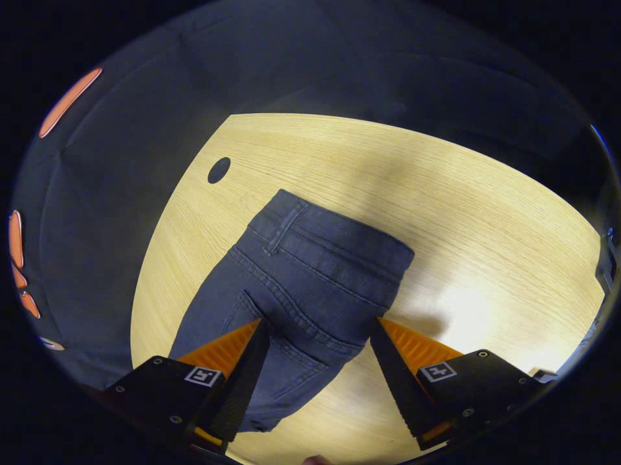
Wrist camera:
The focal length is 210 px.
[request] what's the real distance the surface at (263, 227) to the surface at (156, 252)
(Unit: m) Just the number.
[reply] 0.314
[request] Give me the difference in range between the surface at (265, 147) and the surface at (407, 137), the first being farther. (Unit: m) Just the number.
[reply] 0.091
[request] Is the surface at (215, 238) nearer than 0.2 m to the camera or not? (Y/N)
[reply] N.
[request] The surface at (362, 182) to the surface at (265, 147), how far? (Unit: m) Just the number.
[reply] 0.176
